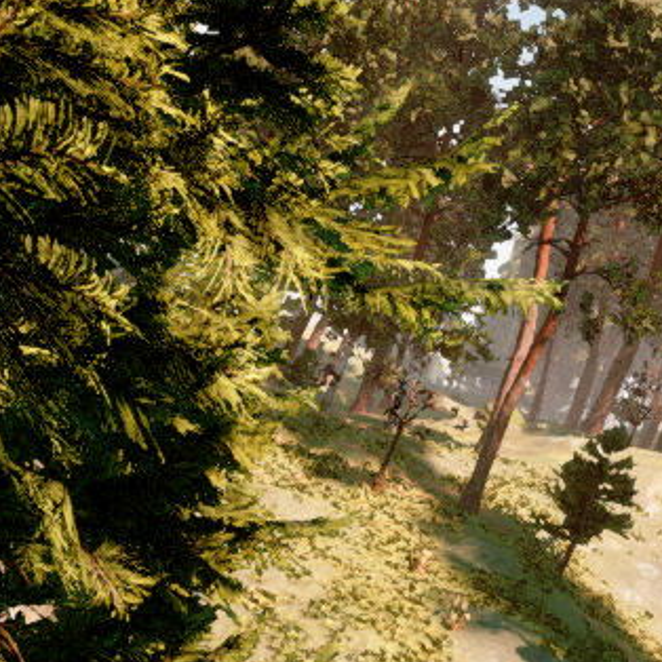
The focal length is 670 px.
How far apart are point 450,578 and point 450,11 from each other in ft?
130

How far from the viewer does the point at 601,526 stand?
84.1ft

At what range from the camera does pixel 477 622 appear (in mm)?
18498

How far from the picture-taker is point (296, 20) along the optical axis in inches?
88.7

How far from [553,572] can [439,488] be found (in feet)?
27.4

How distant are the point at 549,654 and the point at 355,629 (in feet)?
16.5

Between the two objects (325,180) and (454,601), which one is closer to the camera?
(325,180)

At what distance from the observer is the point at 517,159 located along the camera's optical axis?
35.4m

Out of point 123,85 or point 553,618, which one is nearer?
point 123,85

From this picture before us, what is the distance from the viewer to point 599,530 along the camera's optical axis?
89.8 ft

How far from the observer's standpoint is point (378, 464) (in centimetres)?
3120

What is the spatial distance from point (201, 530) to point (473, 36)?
49.8m

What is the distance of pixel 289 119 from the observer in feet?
8.78

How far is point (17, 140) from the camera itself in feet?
3.81

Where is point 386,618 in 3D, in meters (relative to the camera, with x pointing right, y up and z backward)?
(1.33, -7.36, -17.80)

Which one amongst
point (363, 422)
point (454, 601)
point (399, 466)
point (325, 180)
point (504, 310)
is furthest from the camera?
point (363, 422)

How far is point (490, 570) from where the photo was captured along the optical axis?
72.7ft

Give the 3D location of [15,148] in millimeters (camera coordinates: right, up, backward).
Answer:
(-577, 333, -1168)

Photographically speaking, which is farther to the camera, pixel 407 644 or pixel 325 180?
pixel 407 644

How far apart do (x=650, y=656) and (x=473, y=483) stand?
8.21 m

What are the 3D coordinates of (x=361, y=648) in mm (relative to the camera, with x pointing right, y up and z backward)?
(632, -7526, -16465)

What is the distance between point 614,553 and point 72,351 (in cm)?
3368

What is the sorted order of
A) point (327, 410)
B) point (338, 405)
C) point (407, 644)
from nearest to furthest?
point (407, 644) → point (327, 410) → point (338, 405)
